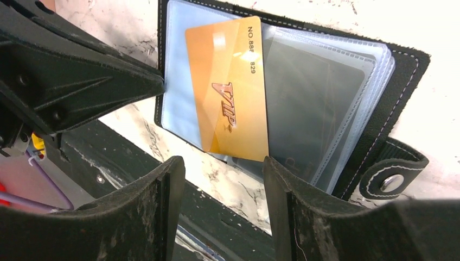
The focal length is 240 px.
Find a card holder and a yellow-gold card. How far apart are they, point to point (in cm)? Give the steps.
Card holder: pixel (385, 100), depth ≈ 11.2 cm
Yellow-gold card: pixel (224, 43), depth ≈ 13.9 cm
Offset in the image plane ≈ 8.7 cm
Depth offset = 13.9 - 11.2 = 2.7 cm
Distance = √(offset in the image plane² + depth offset²) = √(8.7² + 2.7²) = 9.1 cm
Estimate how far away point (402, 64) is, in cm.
10.7
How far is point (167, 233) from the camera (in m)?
0.109
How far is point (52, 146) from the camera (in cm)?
32.6
